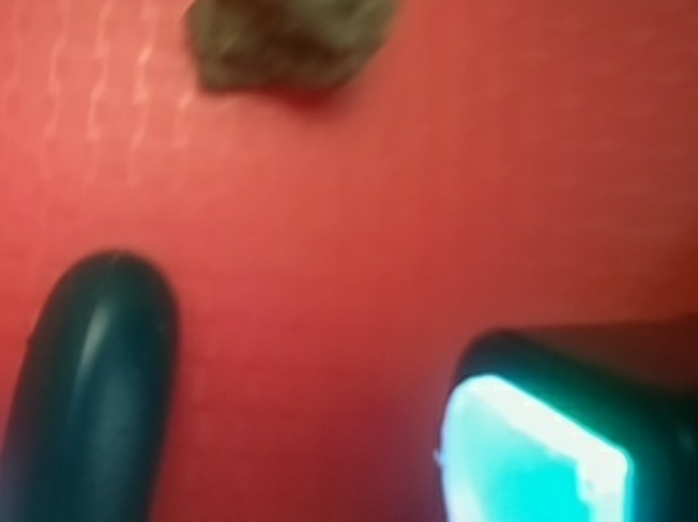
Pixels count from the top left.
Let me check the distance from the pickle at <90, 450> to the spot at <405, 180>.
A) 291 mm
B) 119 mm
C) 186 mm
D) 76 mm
D
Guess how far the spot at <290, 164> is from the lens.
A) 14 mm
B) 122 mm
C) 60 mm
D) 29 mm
B
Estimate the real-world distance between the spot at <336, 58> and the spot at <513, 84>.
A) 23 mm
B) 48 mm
B
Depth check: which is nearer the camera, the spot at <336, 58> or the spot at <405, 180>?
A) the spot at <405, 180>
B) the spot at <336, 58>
B
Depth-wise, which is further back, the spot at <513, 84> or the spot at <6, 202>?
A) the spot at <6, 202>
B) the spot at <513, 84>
B
